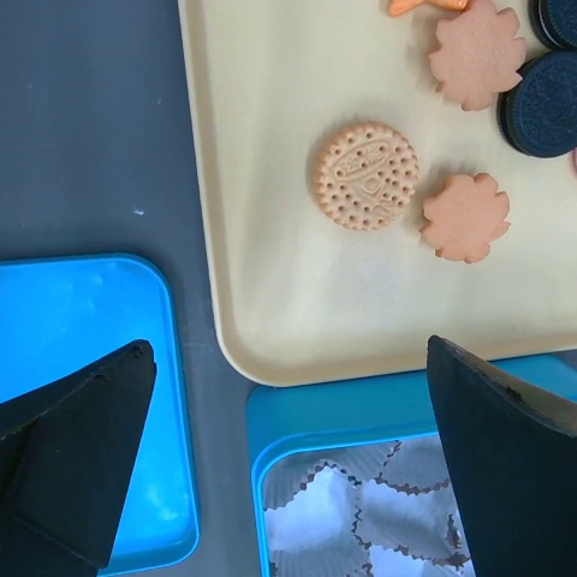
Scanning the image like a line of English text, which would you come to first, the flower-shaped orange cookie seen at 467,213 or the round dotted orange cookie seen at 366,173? the round dotted orange cookie
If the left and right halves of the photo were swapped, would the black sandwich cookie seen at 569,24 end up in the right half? no
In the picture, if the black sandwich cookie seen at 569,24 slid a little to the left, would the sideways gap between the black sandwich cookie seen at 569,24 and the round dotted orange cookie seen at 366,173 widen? no
